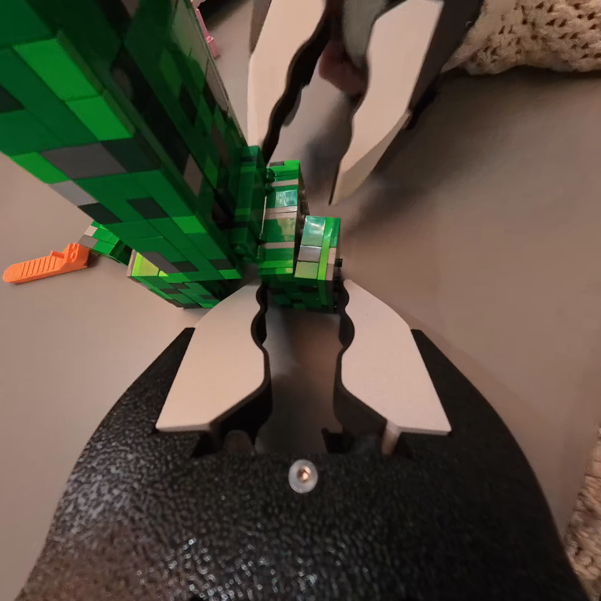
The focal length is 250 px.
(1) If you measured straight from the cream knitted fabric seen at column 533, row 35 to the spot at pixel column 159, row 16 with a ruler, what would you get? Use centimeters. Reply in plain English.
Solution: Going straight from the cream knitted fabric seen at column 533, row 35 to the spot at pixel column 159, row 16 covers 24.1 centimeters.
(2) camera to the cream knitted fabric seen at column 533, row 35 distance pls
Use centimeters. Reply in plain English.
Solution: From the lens, the cream knitted fabric seen at column 533, row 35 is about 16.7 centimeters away.
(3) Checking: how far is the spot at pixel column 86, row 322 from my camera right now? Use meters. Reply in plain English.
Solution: Along the camera's viewing axis, the spot at pixel column 86, row 322 is 0.174 meters out.
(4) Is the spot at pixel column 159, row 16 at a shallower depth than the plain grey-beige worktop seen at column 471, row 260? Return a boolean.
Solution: true
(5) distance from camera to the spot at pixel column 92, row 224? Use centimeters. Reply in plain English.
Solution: In this image, the depth of the spot at pixel column 92, row 224 is roughly 18.3 centimeters.
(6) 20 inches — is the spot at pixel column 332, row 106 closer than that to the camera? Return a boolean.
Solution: true
